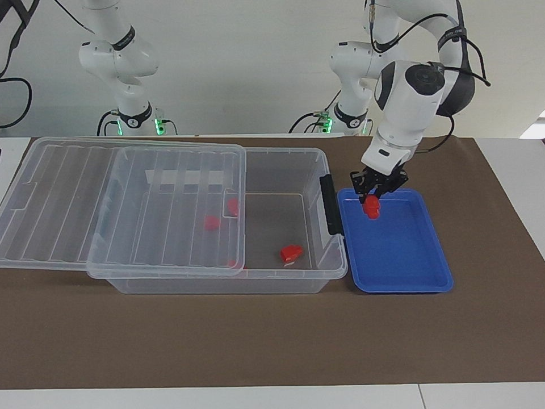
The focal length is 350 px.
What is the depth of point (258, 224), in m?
1.04
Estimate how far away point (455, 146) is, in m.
1.24
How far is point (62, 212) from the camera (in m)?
0.83
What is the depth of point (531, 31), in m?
1.62
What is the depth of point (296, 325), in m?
0.87
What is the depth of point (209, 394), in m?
0.77
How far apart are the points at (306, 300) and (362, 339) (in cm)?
16.0
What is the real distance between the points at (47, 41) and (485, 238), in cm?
187.1
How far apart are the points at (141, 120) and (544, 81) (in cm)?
208.4
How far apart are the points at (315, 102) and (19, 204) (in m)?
1.53
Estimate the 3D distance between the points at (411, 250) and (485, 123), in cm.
158.1
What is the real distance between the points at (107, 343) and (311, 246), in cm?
58.3
